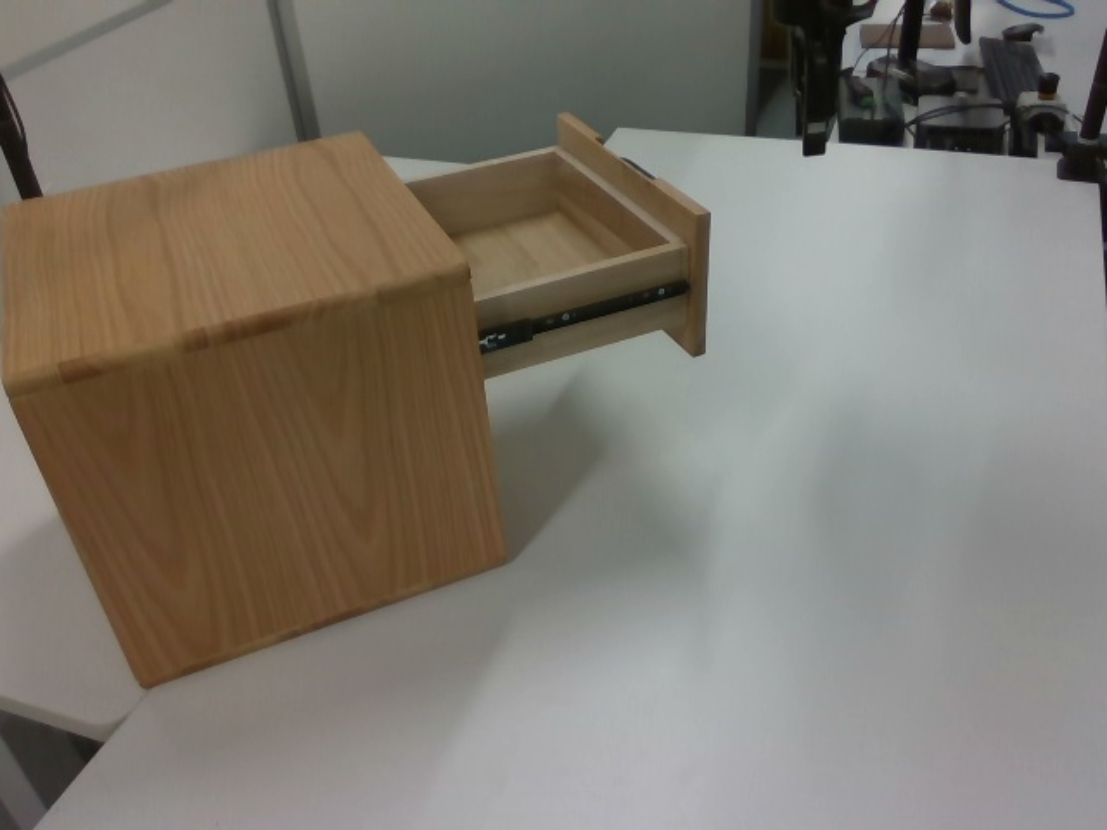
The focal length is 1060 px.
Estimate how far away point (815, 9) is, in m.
0.96
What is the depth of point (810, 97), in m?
0.98
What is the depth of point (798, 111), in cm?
107.9
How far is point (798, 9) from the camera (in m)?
0.96
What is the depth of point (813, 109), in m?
0.99
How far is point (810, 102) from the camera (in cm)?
98.2
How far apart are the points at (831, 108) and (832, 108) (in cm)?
0.2
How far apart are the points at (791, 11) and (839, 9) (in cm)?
4.3
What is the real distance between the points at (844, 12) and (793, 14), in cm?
4.7
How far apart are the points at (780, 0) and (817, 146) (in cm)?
14.0
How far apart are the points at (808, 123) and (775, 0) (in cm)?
11.7
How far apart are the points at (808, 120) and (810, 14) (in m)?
0.10
